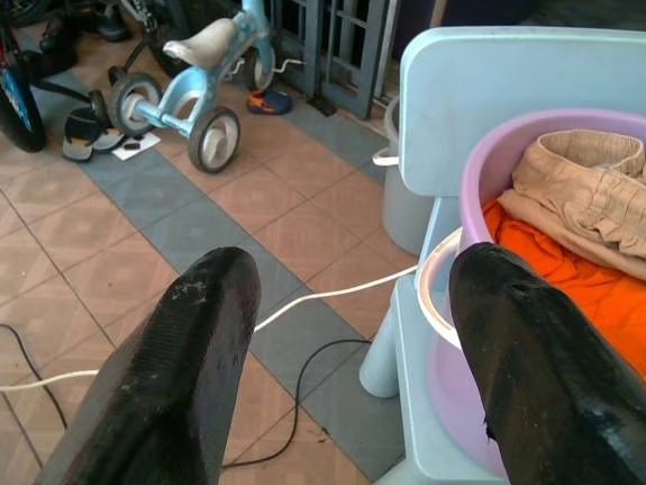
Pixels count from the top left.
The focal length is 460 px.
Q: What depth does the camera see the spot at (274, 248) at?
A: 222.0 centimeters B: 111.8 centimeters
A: B: 111.8 centimeters
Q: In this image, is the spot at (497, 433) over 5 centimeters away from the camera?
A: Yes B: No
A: A: Yes
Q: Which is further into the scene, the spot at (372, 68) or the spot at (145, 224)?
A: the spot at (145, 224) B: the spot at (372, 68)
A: B: the spot at (372, 68)
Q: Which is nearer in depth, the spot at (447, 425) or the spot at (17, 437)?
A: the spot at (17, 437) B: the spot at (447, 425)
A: B: the spot at (447, 425)
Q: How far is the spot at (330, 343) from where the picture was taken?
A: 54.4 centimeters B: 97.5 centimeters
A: B: 97.5 centimeters
